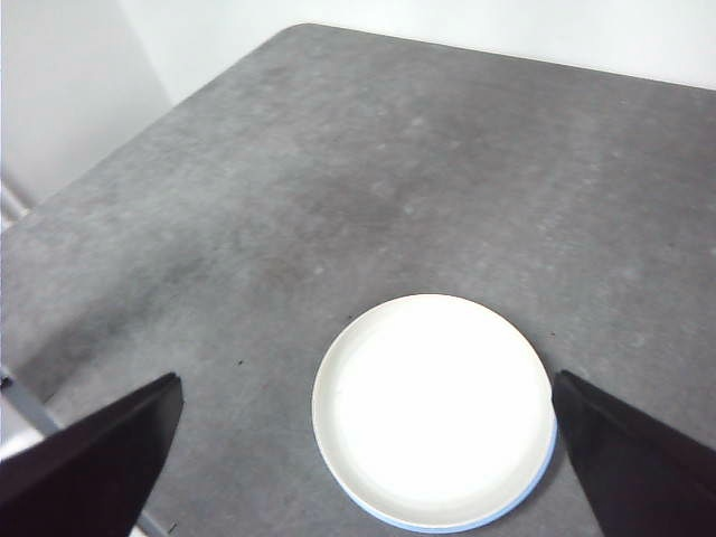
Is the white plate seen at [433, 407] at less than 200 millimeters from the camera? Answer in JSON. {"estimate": false}
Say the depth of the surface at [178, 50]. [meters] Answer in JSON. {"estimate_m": 1.322}
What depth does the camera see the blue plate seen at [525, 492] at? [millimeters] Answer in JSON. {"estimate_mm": 382}
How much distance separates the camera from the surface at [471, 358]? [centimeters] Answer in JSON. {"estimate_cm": 47.1}
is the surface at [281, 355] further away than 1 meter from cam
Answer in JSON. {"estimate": false}
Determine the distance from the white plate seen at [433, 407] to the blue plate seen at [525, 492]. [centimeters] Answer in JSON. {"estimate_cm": 10.1}
